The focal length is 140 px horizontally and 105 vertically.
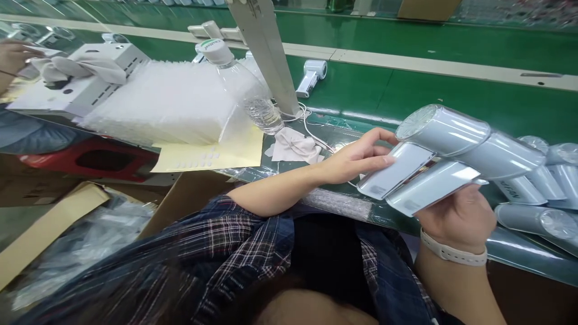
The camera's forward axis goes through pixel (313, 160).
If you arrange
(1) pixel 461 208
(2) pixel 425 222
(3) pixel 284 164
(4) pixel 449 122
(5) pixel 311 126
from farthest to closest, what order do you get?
1. (5) pixel 311 126
2. (3) pixel 284 164
3. (2) pixel 425 222
4. (1) pixel 461 208
5. (4) pixel 449 122

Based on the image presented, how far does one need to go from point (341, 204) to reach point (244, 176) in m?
0.24

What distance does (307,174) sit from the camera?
0.693 ft

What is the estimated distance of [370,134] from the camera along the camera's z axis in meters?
0.18

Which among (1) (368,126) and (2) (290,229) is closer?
(2) (290,229)

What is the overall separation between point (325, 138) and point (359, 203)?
0.21 m

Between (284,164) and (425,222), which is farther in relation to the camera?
(284,164)

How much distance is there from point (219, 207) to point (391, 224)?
0.32 metres

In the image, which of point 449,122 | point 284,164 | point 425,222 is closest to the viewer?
point 449,122

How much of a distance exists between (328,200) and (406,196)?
153mm

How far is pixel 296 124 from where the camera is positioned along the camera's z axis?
382 mm

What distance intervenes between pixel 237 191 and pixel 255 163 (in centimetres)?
10.0

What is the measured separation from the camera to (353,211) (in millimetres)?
282

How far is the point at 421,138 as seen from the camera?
14.5 cm

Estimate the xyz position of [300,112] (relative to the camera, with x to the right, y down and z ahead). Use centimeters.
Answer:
(-3.6, -17.5, 38.9)

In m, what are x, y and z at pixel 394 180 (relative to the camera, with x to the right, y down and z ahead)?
(0.101, 0.032, 0.176)

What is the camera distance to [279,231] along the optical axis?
207mm

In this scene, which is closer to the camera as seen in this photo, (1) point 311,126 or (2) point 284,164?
(2) point 284,164

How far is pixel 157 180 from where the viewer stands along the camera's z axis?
1248 mm

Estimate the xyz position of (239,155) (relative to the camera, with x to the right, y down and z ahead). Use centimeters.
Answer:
(-18.7, -1.8, 35.3)

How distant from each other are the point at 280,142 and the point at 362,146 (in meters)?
0.23

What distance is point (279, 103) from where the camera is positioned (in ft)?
1.11

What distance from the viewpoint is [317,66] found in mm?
406
